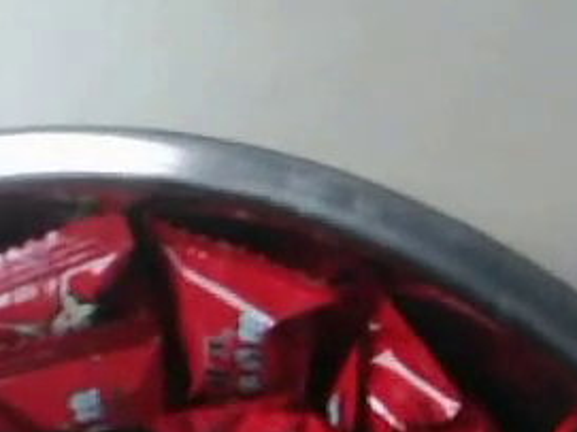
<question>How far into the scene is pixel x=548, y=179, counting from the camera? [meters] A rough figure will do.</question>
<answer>0.16 m</answer>
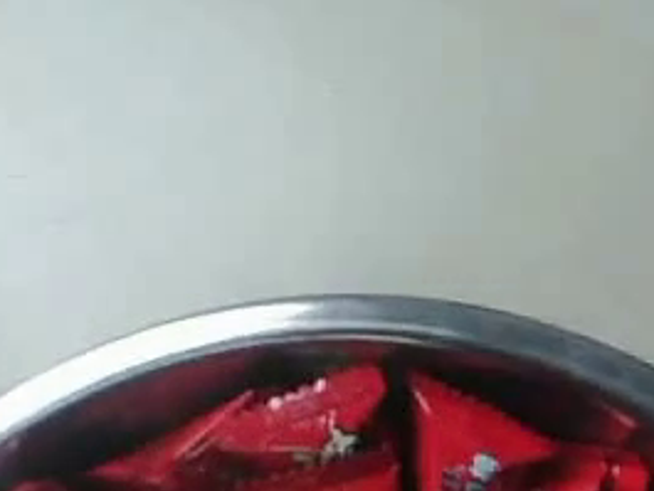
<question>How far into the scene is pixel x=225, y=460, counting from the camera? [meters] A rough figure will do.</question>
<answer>0.22 m</answer>
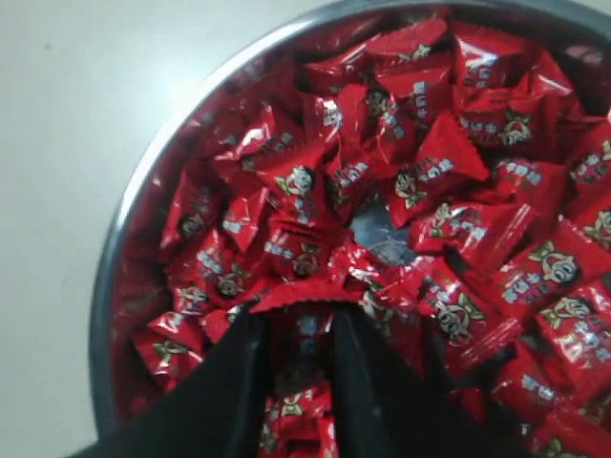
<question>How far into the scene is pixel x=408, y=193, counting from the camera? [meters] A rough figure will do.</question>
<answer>0.18 m</answer>
